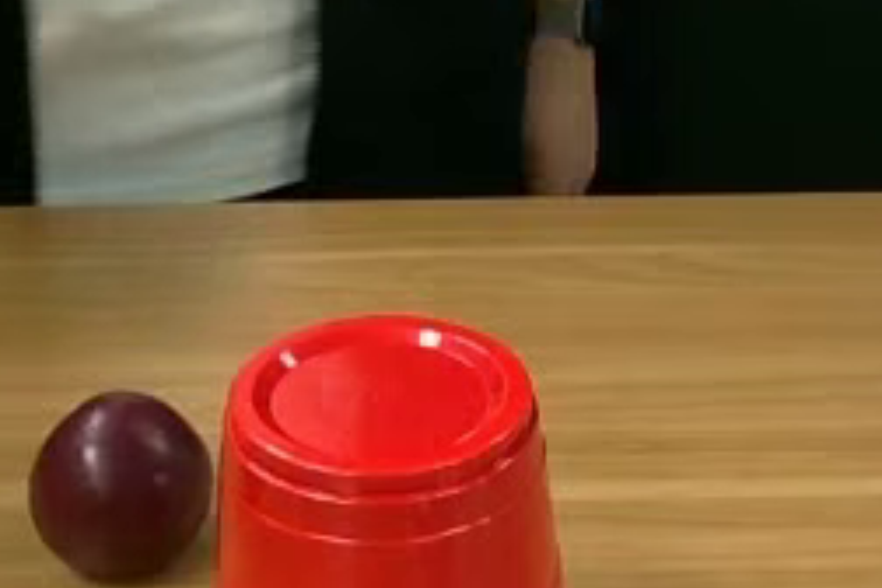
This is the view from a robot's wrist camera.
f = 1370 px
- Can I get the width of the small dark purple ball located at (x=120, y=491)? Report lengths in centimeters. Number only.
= 5.2
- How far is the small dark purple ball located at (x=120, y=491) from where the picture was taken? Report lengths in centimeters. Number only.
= 37.4
